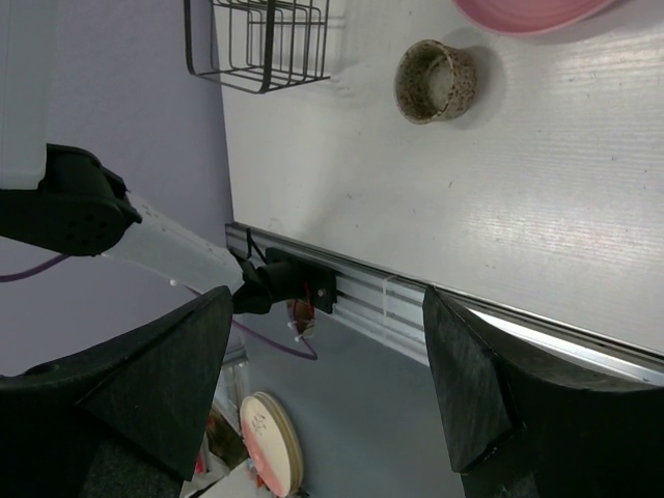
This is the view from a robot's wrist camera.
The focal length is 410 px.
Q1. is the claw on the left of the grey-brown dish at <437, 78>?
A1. Yes

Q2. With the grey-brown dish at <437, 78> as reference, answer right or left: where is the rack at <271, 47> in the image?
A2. Left

